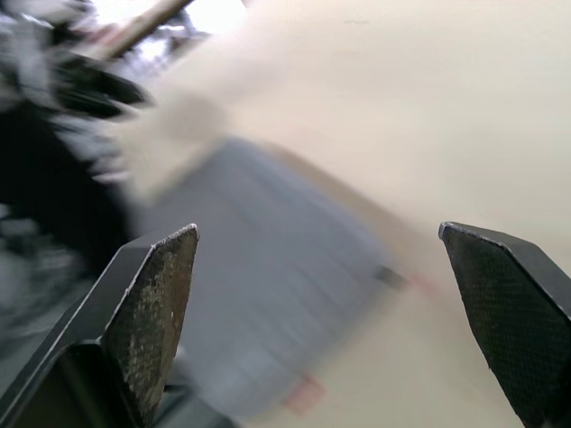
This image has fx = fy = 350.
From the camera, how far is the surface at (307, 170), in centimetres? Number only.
28.1
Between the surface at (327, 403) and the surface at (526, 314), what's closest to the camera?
surface at (526, 314)
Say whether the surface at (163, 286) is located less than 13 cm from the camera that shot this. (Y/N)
Y
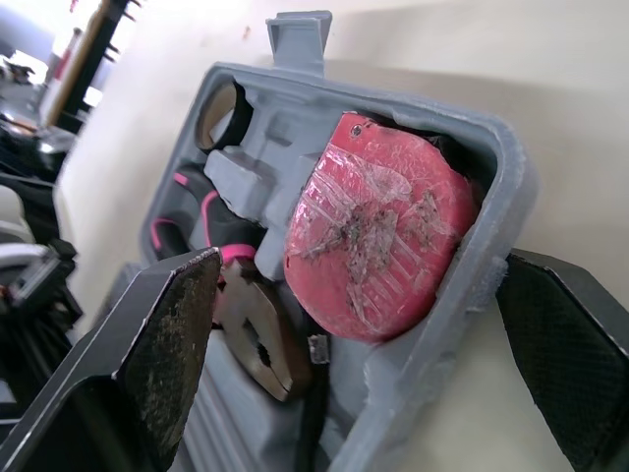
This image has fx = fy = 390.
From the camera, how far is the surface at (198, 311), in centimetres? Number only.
8.5
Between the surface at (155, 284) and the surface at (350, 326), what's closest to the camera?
surface at (155, 284)
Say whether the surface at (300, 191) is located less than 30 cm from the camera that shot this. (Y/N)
Y
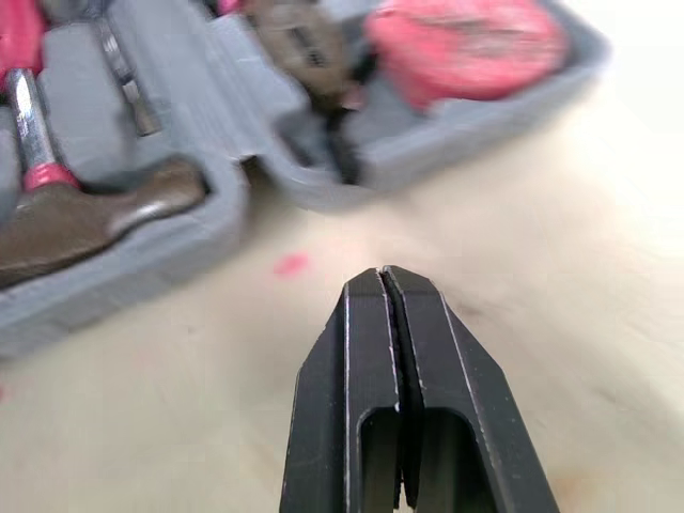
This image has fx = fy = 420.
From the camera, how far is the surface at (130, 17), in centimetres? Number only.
14.6
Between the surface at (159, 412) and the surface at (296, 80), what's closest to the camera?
surface at (159, 412)
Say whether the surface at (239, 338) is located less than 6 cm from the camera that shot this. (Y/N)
N
